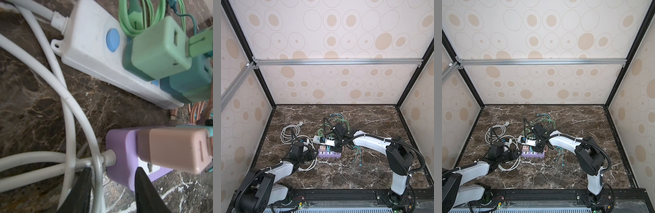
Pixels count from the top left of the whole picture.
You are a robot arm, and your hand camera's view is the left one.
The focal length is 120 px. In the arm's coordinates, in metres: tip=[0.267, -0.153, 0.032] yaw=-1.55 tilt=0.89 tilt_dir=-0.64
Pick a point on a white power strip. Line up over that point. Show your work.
White power strip: pixel (91, 48)
Spot straight below the gripper: (106, 172)
Error right in the image ≈ -0.023 m
Error up in the image ≈ 0.092 m
Image right, in the arm's axes = (cos(yaw), sin(yaw)) = (cos(-1.55), sin(-1.55)) = (0.021, -1.000)
Image up, in the arm's axes = (-sin(yaw), cos(yaw)) = (1.000, 0.021)
Move = error right × image right + error up × image up = -0.023 × (0.021, -1.000) + 0.092 × (1.000, 0.021) = (0.092, 0.025) m
New position = tip + move = (0.267, -0.153) + (0.092, 0.025) = (0.359, -0.128) m
Length of the move = √(0.092² + 0.025²) = 0.095 m
Lined up to begin with (within 0.02 m)? 0.095 ≥ 0.02, so no
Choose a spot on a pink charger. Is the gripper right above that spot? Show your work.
Pink charger: pixel (174, 149)
Spot straight below the gripper: (106, 172)
Error right in the image ≈ 0.025 m
Error up in the image ≈ 0.019 m
Image right, in the arm's axes = (cos(yaw), sin(yaw)) = (cos(-1.55), sin(-1.55)) = (0.021, -1.000)
Image up, in the arm's axes = (-sin(yaw), cos(yaw)) = (1.000, 0.021)
Move = error right × image right + error up × image up = 0.025 × (0.021, -1.000) + 0.019 × (1.000, 0.021) = (0.020, -0.025) m
New position = tip + move = (0.267, -0.153) + (0.020, -0.025) = (0.287, -0.178) m
Length of the move = √(0.020² + (-0.025)²) = 0.032 m
Lined up (within 0.02 m)? 0.032 ≥ 0.02, so no
